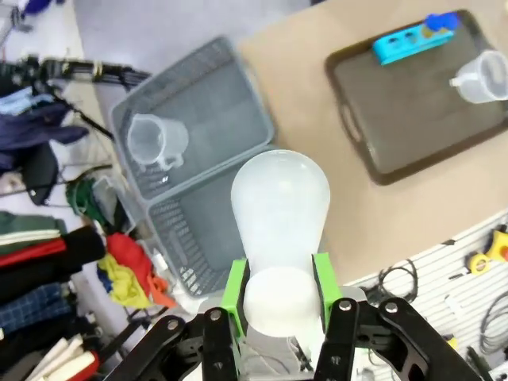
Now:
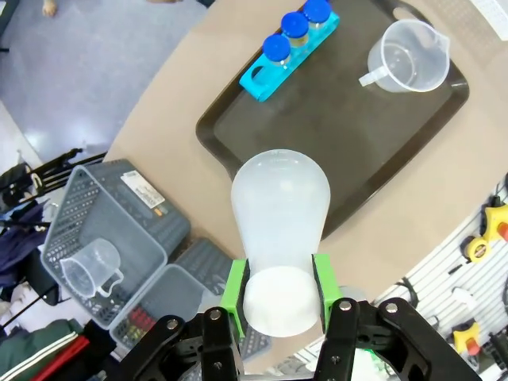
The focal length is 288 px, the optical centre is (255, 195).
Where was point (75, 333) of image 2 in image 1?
[58, 232]
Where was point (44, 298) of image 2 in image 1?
[32, 193]
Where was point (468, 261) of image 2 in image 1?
[468, 272]
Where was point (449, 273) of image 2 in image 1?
[449, 278]
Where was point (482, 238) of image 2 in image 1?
[485, 255]
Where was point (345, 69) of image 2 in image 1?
[441, 71]
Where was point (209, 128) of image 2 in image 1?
[333, 65]
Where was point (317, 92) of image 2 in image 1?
[418, 76]
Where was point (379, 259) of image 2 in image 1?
[417, 225]
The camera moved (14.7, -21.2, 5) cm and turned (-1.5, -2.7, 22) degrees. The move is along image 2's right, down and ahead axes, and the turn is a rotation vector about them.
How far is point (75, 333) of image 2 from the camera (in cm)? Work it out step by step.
Match in image 1: (58, 232)
Lens distortion: too large to triangulate
Depth ≈ 107.2 cm
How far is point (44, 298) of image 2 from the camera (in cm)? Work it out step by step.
Match in image 1: (32, 193)
Lens distortion: too large to triangulate
Depth ≈ 150.0 cm
